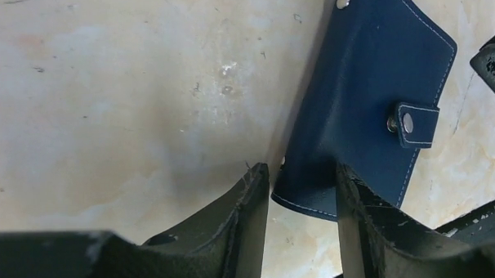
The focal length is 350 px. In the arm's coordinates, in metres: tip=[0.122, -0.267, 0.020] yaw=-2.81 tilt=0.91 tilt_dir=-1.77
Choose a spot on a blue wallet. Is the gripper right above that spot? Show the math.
Blue wallet: at (365, 123)
Spot straight below the gripper: (300, 172)
Gap right in the image ~ 0.032 m
Gap up in the image ~ 0.020 m
Image right, in the arm's axes = (cos(yaw), sin(yaw)) = (cos(-2.81), sin(-2.81)) = (-0.946, -0.326)
Image up, in the arm's axes = (-sin(yaw), cos(yaw)) = (0.326, -0.946)
Move = gap right * image right + gap up * image up = 0.032 * (-0.946, -0.326) + 0.020 * (0.326, -0.946) = (-0.024, -0.029) m
Target = tip + move = (0.122, -0.267) + (-0.024, -0.029) = (0.098, -0.296) m
Distance to move = sqrt((-0.024)**2 + (-0.029)**2) = 0.038 m
Lined up (within 0.02 m)? 0.038 >= 0.02, so no
